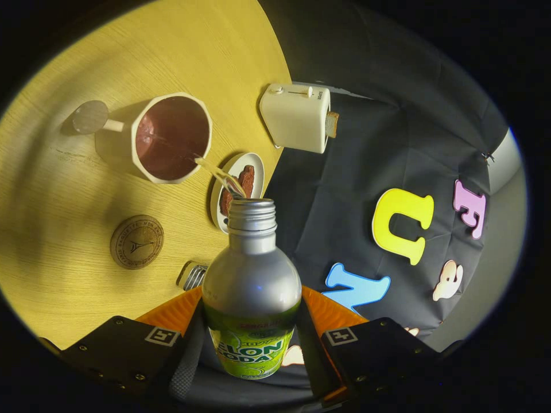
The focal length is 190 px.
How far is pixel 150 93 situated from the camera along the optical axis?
149mm

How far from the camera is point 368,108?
68.7 cm

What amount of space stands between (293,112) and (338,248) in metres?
0.505

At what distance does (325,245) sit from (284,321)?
559 millimetres

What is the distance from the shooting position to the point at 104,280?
154mm

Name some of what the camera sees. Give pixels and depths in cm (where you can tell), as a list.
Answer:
- cream toaster [297, 117]: 37.2 cm
- bottle [251, 287]: 8.9 cm
- small plate [253, 172]: 43.8 cm
- cap [193, 275]: 31.8 cm
- round coaster [136, 242]: 20.2 cm
- cup [171, 137]

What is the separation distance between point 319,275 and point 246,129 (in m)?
0.567

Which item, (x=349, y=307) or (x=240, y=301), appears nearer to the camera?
(x=240, y=301)

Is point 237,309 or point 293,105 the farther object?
point 293,105

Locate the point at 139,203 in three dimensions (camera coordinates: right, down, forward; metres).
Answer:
(-0.176, -0.007, 0.199)

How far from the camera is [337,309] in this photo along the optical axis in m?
0.098

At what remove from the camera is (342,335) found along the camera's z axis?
2.57 inches

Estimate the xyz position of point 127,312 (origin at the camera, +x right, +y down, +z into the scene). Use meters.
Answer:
(-0.243, 0.205, 0.191)

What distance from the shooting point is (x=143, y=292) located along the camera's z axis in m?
0.229

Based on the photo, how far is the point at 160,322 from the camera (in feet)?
0.231

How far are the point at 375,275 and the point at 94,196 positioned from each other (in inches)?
31.08

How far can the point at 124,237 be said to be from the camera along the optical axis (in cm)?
18.1

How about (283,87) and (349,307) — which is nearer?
(283,87)
